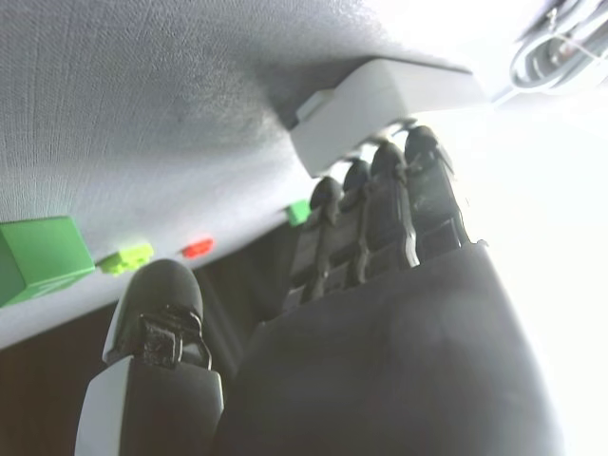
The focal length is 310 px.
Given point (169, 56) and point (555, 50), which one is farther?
point (555, 50)

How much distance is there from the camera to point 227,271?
2.721 feet

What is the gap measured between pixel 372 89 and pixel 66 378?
690 mm

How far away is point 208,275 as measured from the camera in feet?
2.619

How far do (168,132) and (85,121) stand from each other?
1.30 inches

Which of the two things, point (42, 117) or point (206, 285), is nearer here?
point (42, 117)

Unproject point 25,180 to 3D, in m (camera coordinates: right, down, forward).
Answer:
(-0.105, -0.022, 0.107)

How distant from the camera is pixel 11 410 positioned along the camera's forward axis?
18.91 inches

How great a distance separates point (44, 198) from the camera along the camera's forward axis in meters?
0.125

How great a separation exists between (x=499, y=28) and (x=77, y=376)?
75.3cm

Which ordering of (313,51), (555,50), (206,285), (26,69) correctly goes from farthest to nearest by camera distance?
1. (206,285)
2. (555,50)
3. (313,51)
4. (26,69)

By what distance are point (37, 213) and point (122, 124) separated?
0.223ft

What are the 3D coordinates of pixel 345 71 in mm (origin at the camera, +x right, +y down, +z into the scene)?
(10, -82, 149)

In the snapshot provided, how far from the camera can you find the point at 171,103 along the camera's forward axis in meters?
0.108

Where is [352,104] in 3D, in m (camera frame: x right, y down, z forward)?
(0.014, -0.069, 0.156)

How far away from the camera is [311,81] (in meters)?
0.142

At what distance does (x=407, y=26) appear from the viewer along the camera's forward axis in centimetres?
13.4

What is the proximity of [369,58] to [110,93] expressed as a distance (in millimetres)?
110

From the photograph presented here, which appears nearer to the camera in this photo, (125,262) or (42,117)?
(42,117)

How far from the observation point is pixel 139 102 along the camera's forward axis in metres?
0.099

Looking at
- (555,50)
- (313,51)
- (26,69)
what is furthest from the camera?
(555,50)

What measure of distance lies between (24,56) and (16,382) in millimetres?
670

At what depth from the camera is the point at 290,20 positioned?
3.82 inches
